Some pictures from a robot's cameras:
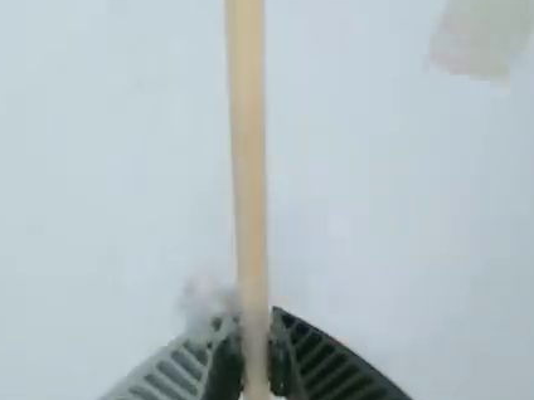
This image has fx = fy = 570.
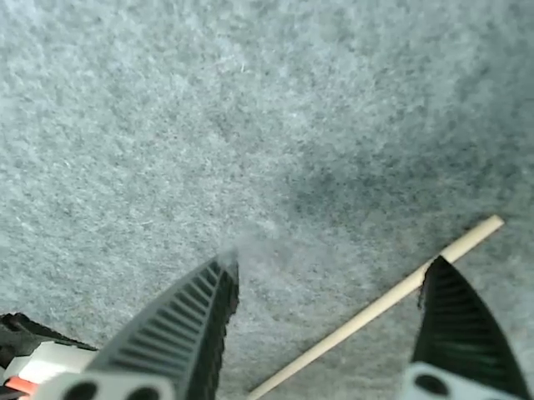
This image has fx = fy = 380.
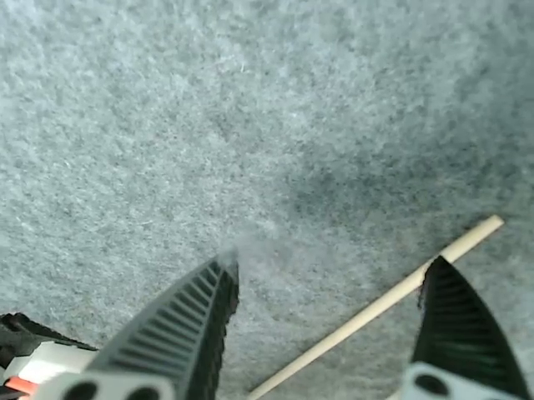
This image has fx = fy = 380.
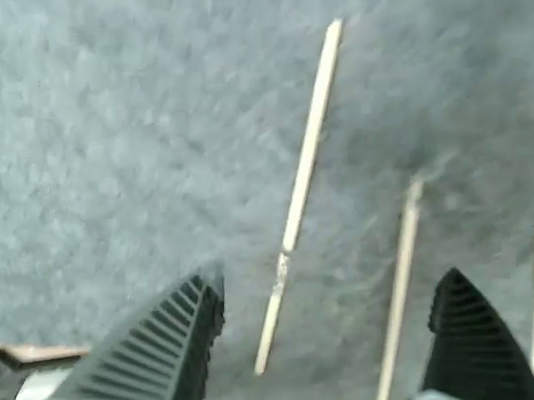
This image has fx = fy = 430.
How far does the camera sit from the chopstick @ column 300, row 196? 201 mm
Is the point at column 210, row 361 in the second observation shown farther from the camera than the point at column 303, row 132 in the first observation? no
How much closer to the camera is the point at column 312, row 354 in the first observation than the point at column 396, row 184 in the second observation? 28 mm
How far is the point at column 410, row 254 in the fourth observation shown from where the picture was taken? 221 mm
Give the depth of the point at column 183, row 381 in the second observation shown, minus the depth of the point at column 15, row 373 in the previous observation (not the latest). -157 mm
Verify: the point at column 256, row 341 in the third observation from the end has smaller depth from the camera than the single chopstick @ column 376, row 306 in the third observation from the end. no
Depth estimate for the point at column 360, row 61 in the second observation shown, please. 109 mm
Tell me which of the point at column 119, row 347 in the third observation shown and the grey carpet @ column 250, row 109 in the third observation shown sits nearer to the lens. the point at column 119, row 347 in the third observation shown
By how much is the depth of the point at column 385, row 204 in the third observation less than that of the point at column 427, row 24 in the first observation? 188 mm
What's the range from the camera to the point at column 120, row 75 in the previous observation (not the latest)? 120 mm
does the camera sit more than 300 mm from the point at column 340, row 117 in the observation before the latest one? no
